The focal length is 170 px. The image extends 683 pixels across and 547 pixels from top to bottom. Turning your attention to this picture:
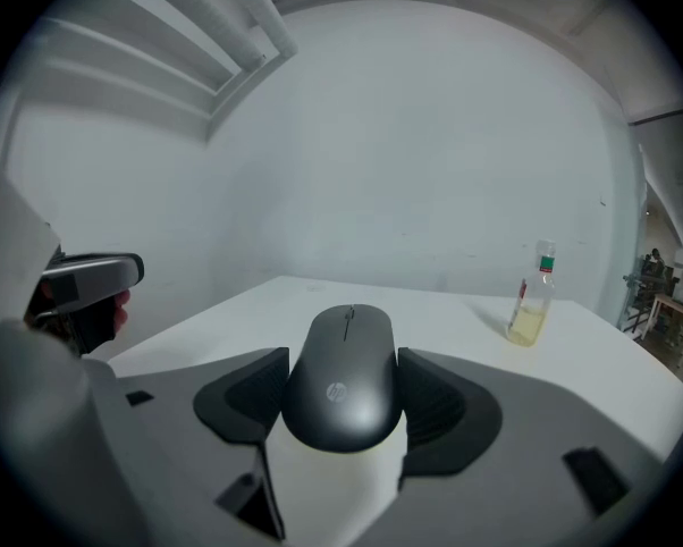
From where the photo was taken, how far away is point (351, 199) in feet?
1.954

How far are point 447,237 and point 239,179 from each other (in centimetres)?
92.2

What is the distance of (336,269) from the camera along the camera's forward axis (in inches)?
26.71

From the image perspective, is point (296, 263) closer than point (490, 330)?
No

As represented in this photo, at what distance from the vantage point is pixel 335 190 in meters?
0.599

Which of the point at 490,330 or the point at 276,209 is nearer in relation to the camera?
the point at 490,330

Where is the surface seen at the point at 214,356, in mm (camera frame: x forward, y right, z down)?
(237, -214, 143)

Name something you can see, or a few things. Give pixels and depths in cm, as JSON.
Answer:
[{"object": "mouse", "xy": [344, 364], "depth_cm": 7.5}]

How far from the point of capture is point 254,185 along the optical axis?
665mm

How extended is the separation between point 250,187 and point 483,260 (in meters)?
1.020

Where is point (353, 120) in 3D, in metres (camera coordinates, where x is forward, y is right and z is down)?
(0.511, 0.045, -0.571)

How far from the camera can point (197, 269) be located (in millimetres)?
748

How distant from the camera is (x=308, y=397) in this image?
0.219 feet

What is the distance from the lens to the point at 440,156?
1.581ft

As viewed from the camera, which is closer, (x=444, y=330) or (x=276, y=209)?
(x=444, y=330)

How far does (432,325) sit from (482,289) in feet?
1.391

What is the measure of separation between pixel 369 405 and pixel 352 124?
76.4 cm

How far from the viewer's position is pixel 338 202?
0.609 meters
